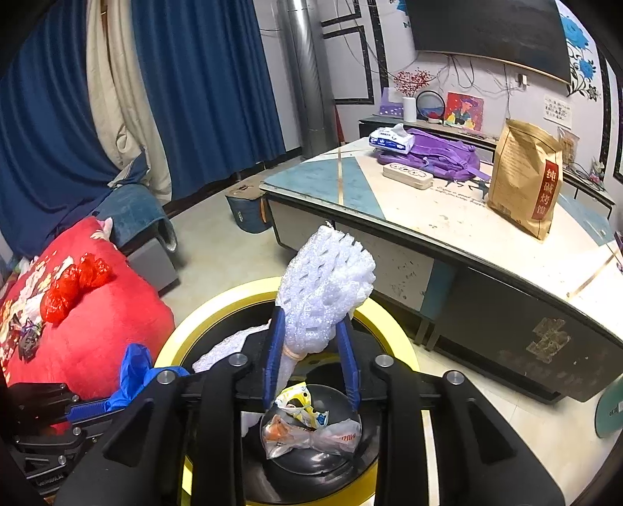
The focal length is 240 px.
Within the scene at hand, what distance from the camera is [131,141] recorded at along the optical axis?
1.160 m

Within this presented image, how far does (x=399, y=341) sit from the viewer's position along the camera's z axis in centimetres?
19.9

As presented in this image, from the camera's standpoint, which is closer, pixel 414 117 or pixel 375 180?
pixel 375 180

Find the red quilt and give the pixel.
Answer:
(97, 331)

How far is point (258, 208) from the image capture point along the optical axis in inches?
49.07

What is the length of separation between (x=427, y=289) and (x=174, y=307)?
3.416 ft

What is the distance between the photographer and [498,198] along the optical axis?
17.20 inches

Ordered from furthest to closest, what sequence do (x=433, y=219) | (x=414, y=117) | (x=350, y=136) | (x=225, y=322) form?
(x=350, y=136)
(x=414, y=117)
(x=433, y=219)
(x=225, y=322)

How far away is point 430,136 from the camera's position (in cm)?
76.5

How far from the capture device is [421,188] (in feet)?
1.939

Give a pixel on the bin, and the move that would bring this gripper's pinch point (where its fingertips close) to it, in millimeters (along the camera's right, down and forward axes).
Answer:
[393,326], offset (79, 32, 83)

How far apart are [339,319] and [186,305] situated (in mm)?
1073

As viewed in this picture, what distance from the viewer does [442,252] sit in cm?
42.9

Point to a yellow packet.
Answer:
(298, 401)

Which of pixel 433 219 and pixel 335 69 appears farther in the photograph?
pixel 335 69

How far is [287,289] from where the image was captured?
12.5cm

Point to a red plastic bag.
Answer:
(74,283)

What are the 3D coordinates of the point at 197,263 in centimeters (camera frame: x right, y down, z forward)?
(-61.2, 4.4, 120.9)

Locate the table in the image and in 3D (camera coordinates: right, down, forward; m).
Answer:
(428,218), at (0.267, -0.085, 0.489)

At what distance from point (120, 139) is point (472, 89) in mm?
2489

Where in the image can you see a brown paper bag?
[526, 175]

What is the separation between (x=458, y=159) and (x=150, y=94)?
197.4 cm

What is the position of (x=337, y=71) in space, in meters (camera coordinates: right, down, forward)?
(0.255, -1.725, 1.739)
